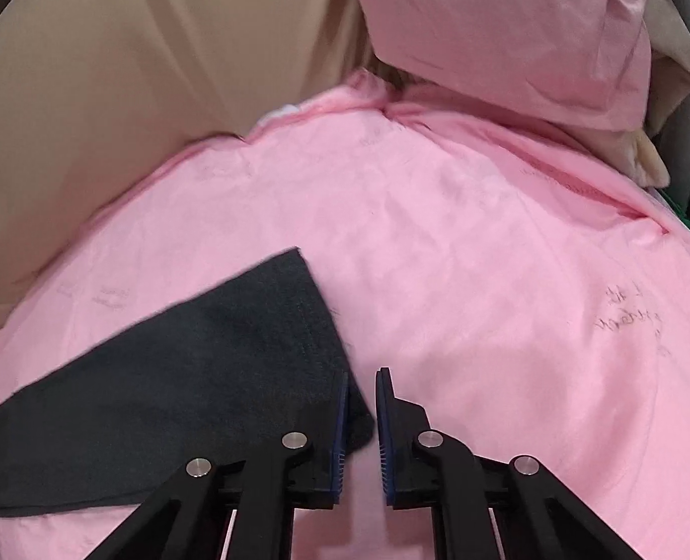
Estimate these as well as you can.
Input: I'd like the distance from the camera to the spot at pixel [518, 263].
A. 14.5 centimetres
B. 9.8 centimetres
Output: A. 14.5 centimetres
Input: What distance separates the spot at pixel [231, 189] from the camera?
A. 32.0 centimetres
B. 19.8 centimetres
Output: A. 32.0 centimetres
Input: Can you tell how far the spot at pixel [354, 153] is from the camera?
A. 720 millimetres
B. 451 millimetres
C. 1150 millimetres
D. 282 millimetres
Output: D. 282 millimetres
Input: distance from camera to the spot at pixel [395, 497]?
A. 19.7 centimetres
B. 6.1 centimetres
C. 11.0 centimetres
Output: B. 6.1 centimetres
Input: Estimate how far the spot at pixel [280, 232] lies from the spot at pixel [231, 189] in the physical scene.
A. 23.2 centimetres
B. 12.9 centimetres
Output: B. 12.9 centimetres
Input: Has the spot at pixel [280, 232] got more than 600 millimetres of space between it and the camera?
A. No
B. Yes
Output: A. No
